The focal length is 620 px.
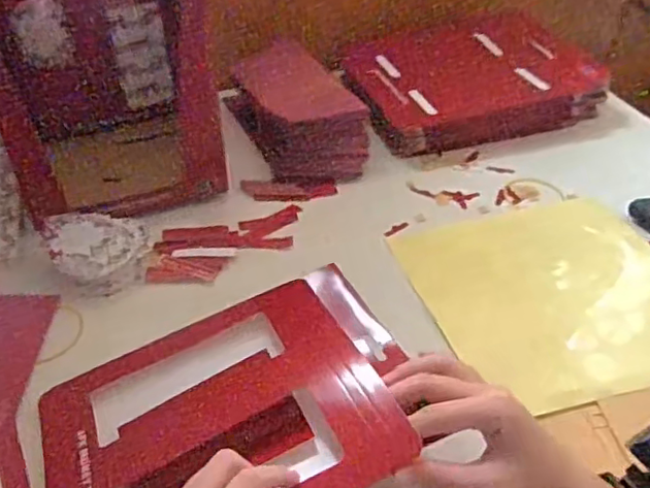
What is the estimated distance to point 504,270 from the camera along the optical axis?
23.25 inches

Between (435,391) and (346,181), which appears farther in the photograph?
(346,181)

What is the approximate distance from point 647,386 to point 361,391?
238mm

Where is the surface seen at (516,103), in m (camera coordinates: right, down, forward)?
(0.219, -0.161, 0.760)

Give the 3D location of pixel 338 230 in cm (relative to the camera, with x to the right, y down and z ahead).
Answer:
(1.2, -1.2, 61.4)

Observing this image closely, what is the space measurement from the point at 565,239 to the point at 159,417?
1.363 ft

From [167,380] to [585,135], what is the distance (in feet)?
1.805

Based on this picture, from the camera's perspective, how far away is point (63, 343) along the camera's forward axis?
19.33 inches

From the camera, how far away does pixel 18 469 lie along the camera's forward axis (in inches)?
15.90

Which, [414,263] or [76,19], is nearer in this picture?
[414,263]

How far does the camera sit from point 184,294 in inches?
21.31

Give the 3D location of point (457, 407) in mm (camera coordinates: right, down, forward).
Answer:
(76, 95, 363)

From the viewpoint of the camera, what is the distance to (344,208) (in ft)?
2.097

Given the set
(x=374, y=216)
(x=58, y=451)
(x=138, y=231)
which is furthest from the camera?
(x=374, y=216)

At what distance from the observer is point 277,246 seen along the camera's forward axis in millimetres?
592

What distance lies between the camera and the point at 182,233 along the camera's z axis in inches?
23.46

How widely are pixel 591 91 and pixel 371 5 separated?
0.908 feet

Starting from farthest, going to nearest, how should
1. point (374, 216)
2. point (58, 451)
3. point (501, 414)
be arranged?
point (374, 216), point (58, 451), point (501, 414)

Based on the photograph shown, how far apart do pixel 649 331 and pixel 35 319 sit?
0.509 meters

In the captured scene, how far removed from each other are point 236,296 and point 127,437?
6.71 inches

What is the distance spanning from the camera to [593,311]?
55.0 cm

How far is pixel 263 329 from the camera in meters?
0.465
